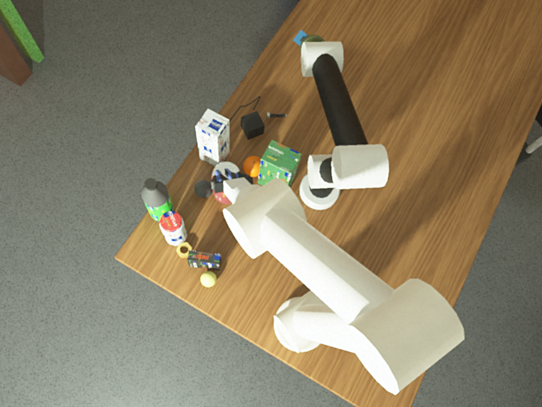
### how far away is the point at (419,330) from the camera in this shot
~0.63 m.

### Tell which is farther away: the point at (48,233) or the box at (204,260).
The point at (48,233).

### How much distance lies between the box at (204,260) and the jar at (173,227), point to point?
~0.12 m.

